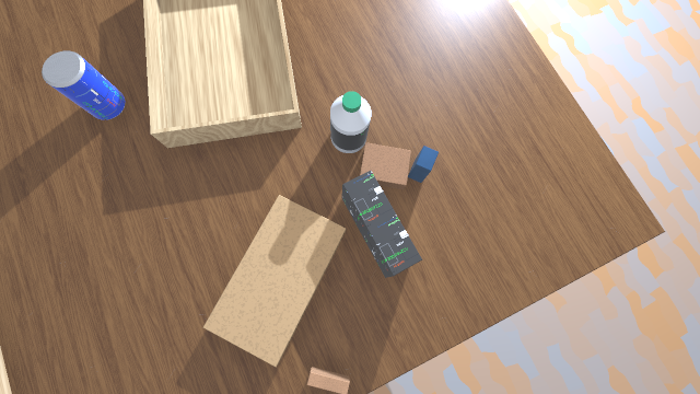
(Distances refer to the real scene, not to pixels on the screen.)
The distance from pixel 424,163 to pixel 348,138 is 13.7 centimeters.
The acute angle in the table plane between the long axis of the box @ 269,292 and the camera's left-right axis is 63 deg.
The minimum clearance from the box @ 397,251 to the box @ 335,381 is 16.9 centimeters.
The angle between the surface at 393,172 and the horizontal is 0 deg.
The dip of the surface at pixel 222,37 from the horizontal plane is 0 deg.
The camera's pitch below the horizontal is 76 deg.
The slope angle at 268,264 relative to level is 0 deg.
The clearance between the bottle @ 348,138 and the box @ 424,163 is 9.9 centimeters.
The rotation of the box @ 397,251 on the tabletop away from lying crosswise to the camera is 62 deg.
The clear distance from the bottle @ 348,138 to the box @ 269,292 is 13.3 centimeters.
